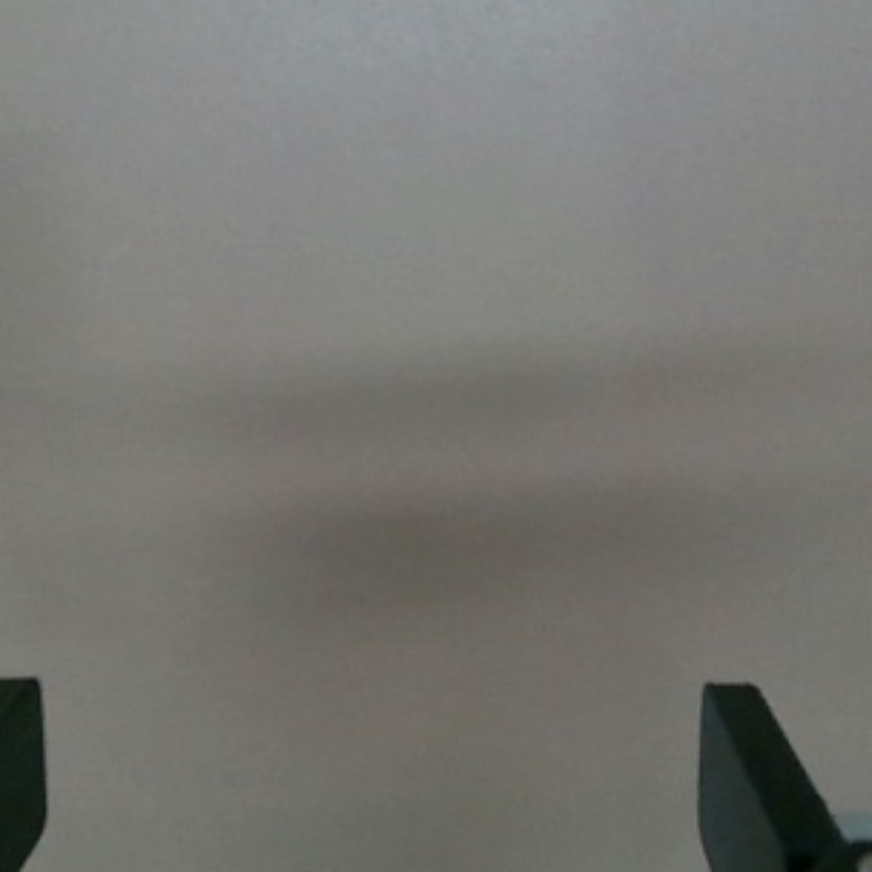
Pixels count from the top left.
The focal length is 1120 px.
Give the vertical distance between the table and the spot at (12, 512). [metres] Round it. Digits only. 0.00
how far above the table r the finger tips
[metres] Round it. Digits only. 0.38
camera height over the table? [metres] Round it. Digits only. 0.53
